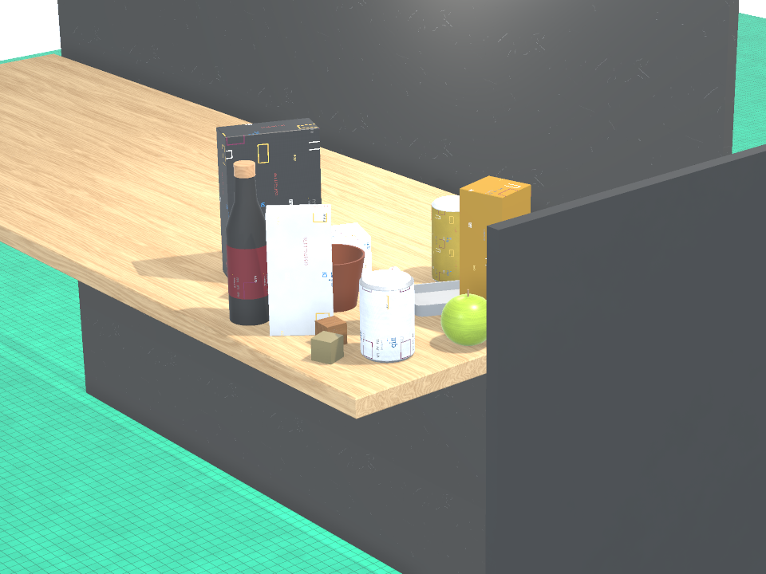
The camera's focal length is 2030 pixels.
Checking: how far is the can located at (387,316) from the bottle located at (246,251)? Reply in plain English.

They're about 0.25 metres apart.

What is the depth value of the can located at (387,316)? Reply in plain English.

2.70 metres.

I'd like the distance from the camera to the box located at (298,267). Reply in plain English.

Roughly 2.79 metres.

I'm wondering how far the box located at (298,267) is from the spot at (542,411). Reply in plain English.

Around 0.50 metres.

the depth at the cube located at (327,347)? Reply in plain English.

2.72 metres, roughly.

